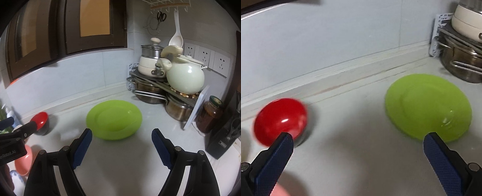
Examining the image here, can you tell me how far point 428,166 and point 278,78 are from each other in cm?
37.4

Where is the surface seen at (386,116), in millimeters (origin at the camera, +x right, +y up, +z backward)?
(54, -41, -350)

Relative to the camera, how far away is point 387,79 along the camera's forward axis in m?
0.443

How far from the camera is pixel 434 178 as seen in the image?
0.787 ft

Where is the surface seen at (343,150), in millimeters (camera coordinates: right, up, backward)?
(-34, -101, -295)

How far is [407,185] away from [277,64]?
359 mm

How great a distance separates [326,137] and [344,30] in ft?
0.795

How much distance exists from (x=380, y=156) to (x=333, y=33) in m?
0.280

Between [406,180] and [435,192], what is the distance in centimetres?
5.9

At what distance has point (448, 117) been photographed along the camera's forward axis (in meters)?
0.333

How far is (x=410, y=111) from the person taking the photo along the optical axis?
35.3cm

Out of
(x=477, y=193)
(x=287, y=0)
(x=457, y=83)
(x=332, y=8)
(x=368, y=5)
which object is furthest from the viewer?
(x=457, y=83)

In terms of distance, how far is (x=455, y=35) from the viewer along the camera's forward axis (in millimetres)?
381

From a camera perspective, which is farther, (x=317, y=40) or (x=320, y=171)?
(x=317, y=40)

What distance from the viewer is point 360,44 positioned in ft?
1.289

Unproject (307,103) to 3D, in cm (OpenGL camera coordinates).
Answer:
(-13.6, -1.4, -38.7)

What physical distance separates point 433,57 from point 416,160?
0.396 meters

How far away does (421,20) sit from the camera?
1.404ft

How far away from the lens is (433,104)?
0.364 meters

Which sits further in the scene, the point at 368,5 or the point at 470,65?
the point at 470,65

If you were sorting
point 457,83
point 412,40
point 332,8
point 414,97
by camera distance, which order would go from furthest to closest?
1. point 412,40
2. point 457,83
3. point 414,97
4. point 332,8

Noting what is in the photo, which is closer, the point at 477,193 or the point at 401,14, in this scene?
the point at 477,193

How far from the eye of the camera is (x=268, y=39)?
0.907 feet
